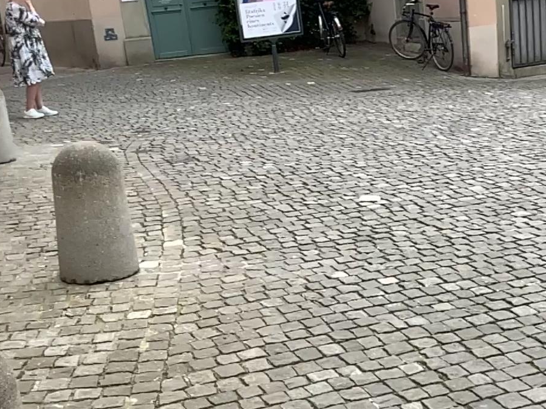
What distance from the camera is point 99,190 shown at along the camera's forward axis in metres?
4.97

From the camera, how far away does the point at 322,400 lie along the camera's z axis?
3.43 meters

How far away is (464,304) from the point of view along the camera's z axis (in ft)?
14.1

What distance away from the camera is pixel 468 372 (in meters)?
3.56

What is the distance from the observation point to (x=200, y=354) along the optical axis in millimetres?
3952

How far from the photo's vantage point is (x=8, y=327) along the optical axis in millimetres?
4476

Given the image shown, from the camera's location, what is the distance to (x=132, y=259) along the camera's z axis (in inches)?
197
